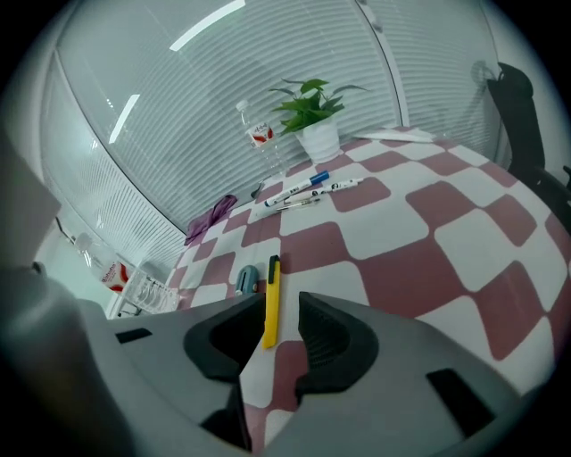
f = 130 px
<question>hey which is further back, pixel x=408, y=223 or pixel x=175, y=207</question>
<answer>pixel x=175, y=207</answer>
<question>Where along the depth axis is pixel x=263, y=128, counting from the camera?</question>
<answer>292 mm</answer>
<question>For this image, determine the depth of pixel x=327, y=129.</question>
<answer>253 mm</answer>
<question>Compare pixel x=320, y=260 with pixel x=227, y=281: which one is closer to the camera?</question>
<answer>pixel x=320, y=260</answer>
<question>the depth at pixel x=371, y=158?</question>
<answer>234 mm</answer>
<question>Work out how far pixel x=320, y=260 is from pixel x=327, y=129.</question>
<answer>279 mm</answer>
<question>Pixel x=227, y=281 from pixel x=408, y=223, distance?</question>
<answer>258 mm</answer>
